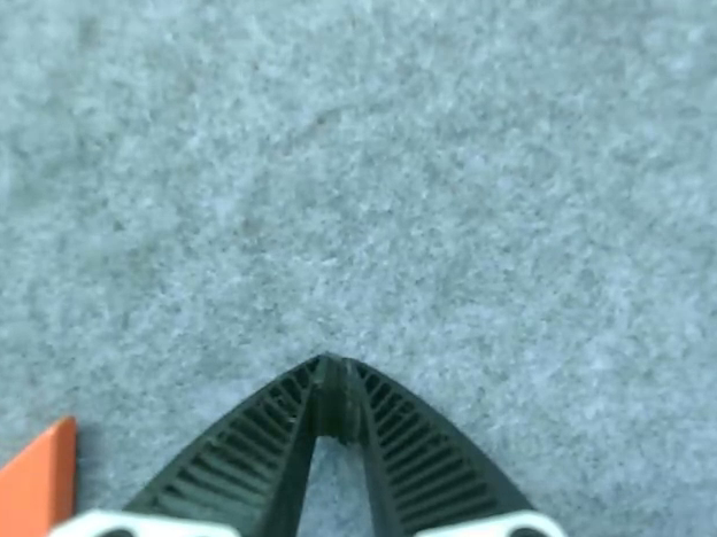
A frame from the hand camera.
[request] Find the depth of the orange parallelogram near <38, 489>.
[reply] The depth of the orange parallelogram near <38, 489> is 0.115 meters.
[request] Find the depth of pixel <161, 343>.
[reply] The depth of pixel <161, 343> is 0.123 meters.
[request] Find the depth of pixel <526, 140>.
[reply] The depth of pixel <526, 140> is 0.116 meters.
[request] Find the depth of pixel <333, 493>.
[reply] The depth of pixel <333, 493> is 0.122 meters.
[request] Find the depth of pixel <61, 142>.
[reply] The depth of pixel <61, 142> is 0.122 meters.
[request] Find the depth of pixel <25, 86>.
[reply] The depth of pixel <25, 86> is 0.121 meters.
